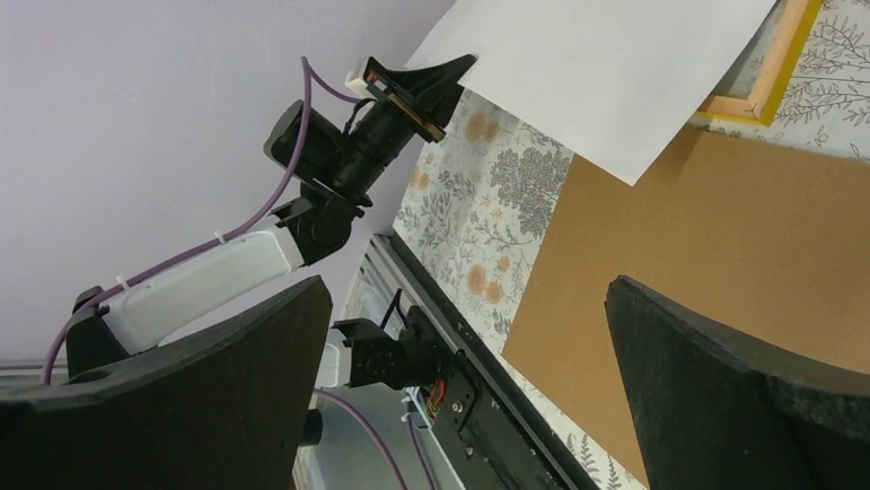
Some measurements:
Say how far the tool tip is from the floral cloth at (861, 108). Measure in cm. 34.9 centimetres
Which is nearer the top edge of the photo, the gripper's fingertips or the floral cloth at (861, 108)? the floral cloth at (861, 108)
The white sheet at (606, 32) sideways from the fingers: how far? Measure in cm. 13.0 centimetres right
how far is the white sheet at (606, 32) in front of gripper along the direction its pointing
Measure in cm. 35.4 centimetres
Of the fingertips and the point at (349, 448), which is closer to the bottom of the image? the point at (349, 448)
